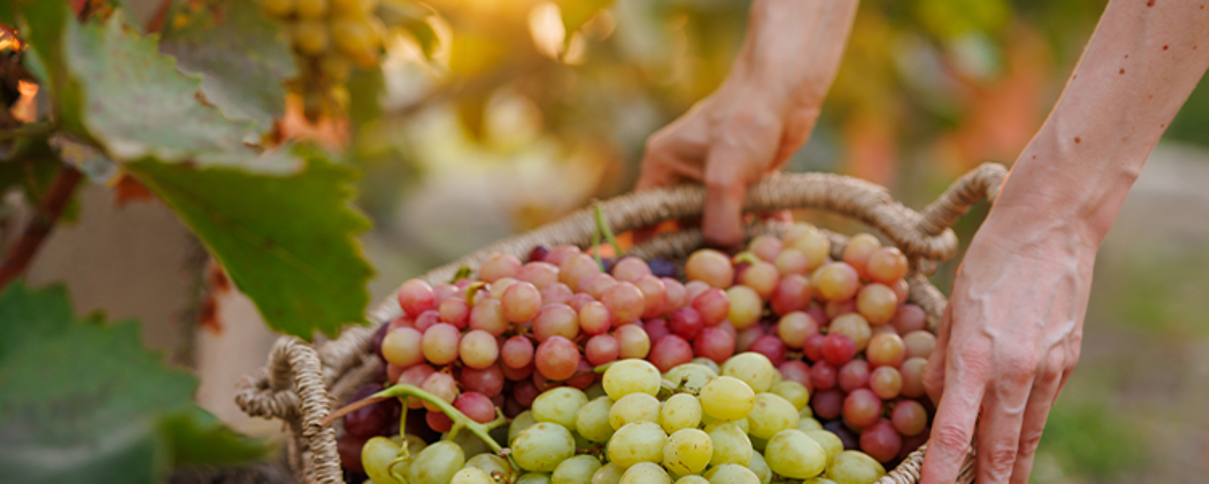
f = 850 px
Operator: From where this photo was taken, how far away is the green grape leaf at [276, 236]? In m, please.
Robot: 0.383m.
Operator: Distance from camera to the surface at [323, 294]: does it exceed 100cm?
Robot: No.
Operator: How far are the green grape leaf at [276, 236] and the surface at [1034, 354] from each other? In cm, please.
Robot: 43.4cm.
